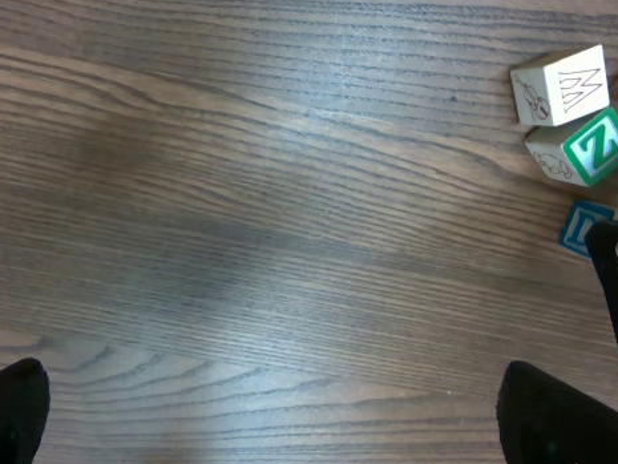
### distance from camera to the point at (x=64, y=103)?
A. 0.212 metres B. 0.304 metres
A

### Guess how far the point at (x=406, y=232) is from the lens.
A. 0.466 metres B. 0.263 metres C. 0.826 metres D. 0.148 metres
B

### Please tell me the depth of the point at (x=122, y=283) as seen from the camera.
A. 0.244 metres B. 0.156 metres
A

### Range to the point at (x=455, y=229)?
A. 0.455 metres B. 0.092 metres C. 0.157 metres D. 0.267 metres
D

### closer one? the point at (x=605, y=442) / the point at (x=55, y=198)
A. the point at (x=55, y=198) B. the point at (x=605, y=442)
B

